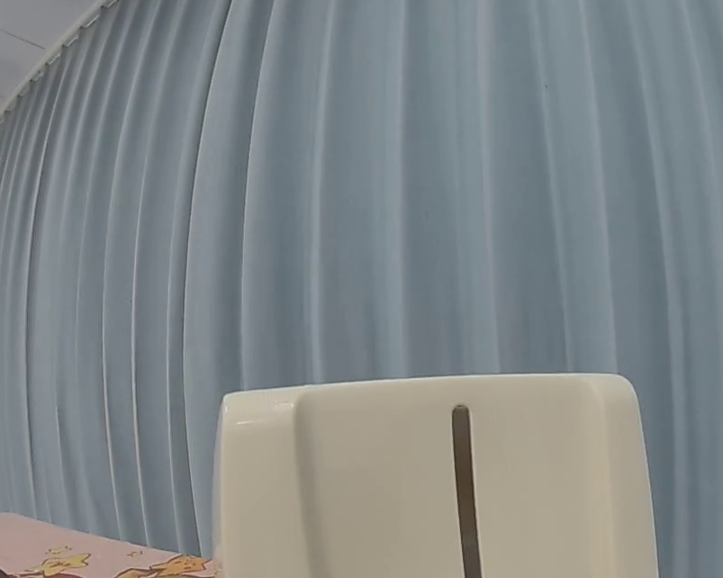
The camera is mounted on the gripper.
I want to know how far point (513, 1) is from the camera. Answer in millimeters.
993 millimeters
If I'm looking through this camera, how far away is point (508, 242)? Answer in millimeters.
852 millimeters
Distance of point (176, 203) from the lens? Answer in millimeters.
1378 millimeters
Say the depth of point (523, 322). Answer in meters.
0.81 meters
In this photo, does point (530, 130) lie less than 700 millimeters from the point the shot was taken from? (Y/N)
N
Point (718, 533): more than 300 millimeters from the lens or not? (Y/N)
Y
